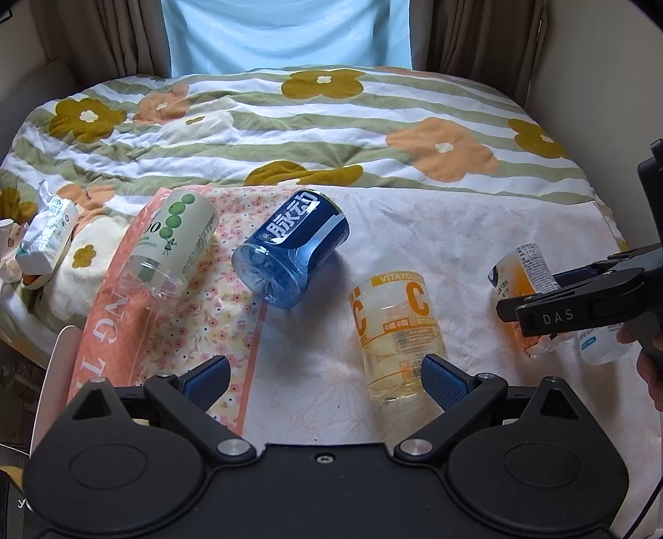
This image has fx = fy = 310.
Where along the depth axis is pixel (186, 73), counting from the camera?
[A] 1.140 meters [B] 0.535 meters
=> [A]
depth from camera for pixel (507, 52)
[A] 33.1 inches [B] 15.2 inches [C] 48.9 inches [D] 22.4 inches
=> [A]
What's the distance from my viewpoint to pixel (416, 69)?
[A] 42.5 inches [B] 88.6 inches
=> [A]
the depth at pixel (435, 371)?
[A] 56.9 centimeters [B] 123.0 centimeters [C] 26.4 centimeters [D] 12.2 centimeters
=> [D]
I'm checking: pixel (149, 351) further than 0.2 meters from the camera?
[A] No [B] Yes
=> [B]
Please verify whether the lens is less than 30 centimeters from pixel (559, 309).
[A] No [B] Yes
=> [B]
